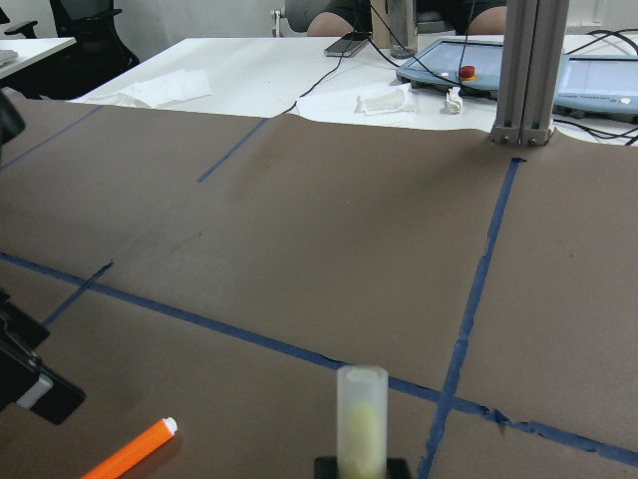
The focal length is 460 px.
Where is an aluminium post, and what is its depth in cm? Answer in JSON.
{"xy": [528, 71], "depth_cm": 52.3}
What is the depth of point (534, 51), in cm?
50.7
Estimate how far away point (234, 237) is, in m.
0.542
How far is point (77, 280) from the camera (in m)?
0.527
